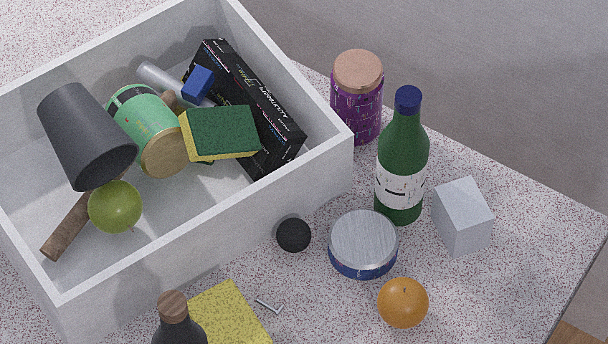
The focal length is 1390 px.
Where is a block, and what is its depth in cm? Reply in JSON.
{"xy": [462, 216], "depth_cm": 163.2}
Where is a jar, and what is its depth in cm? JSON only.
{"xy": [358, 93], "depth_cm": 167.0}
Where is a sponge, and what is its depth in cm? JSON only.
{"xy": [219, 132], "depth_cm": 165.0}
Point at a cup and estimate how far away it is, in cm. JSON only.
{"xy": [85, 137], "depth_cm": 157.5}
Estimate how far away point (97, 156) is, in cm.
156.4
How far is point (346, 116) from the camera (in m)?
1.71
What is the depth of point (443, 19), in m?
2.08
